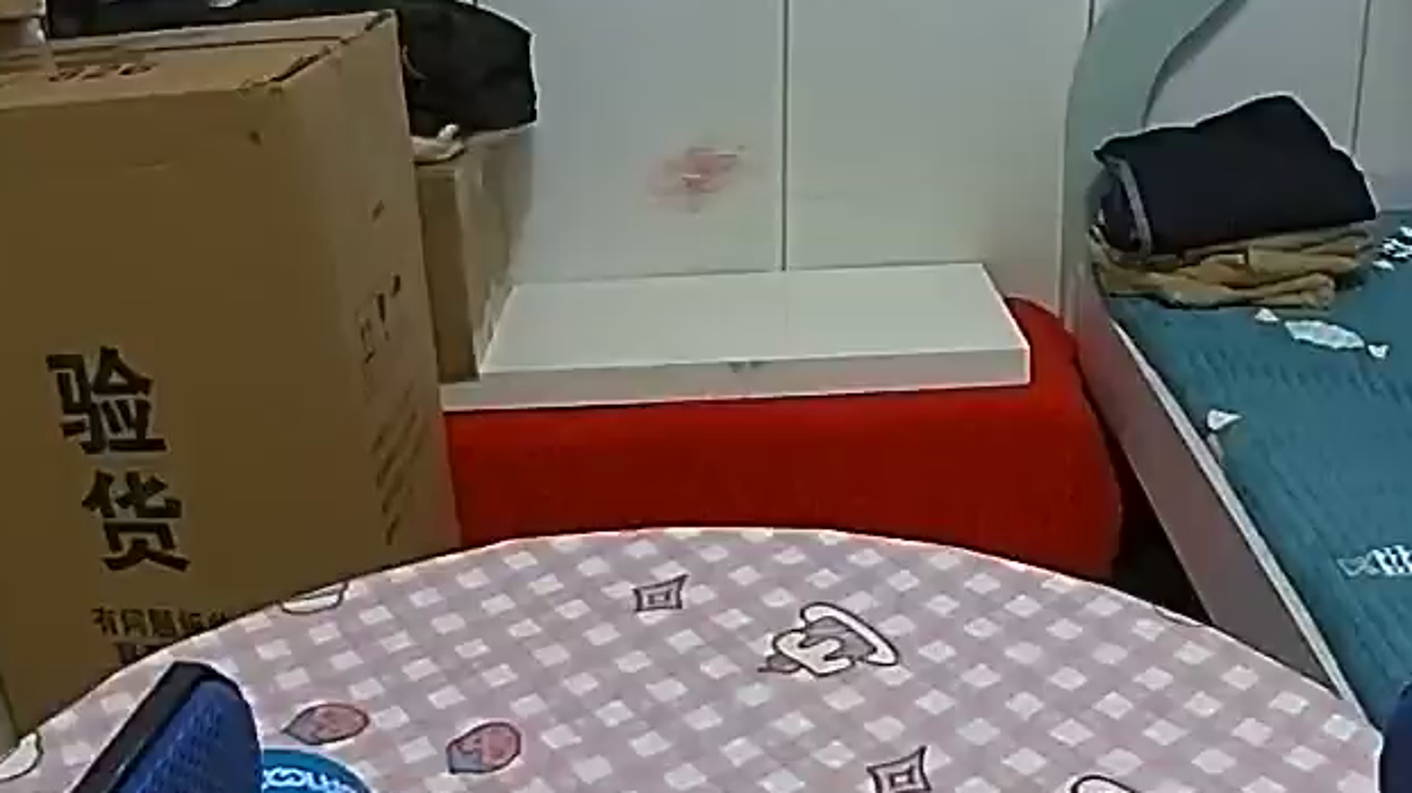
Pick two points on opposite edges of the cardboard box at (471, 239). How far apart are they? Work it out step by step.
True size ≈ 27.2 cm
Endpoints: (471, 139), (471, 376)
Apparent size = 376 - 139 = 237 px
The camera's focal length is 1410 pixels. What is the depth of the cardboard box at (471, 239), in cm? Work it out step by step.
Distance from the camera = focal length · true size / apparent size = 1410 · 27.2 / 237 = 161.8 cm
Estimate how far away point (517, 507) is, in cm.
152.6
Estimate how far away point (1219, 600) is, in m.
1.269
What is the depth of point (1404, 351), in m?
1.482
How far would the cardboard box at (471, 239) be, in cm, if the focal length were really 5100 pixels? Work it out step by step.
Distance from the camera = focal length · true size / apparent size = 5100 · 27.2 / 237 = 585.3 cm
